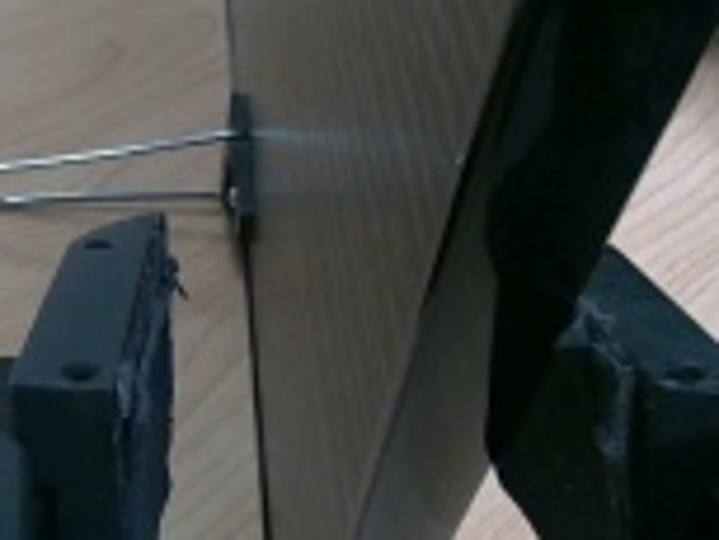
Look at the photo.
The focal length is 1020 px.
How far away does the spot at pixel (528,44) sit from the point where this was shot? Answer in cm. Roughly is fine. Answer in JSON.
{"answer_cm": 7}
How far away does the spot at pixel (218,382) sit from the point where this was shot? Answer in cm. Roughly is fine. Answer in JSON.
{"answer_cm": 26}
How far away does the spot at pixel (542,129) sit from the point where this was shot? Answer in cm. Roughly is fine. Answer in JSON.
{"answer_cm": 7}
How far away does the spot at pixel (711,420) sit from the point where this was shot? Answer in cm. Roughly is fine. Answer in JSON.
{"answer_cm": 8}
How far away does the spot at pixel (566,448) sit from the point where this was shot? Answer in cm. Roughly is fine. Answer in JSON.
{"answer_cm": 9}
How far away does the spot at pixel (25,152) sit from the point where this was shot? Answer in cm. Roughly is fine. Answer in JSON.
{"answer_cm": 28}
